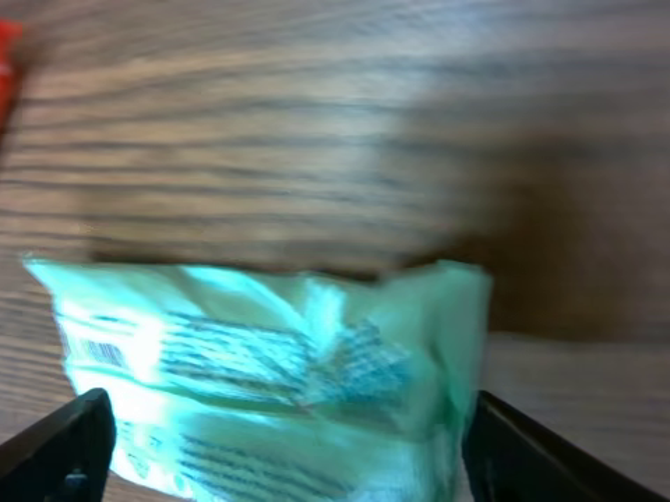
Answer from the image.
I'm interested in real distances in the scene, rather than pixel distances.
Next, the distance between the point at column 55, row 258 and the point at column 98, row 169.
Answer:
About 38 millimetres.
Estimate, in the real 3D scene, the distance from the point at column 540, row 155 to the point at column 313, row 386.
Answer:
About 74 millimetres.
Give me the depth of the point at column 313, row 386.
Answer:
About 104 millimetres.
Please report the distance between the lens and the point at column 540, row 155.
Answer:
About 108 millimetres.
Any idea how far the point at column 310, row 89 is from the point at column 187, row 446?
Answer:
About 96 millimetres.
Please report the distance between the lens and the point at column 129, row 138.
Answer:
About 127 millimetres.
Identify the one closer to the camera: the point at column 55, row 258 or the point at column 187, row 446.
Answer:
The point at column 187, row 446.
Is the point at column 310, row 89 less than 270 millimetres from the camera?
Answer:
Yes.
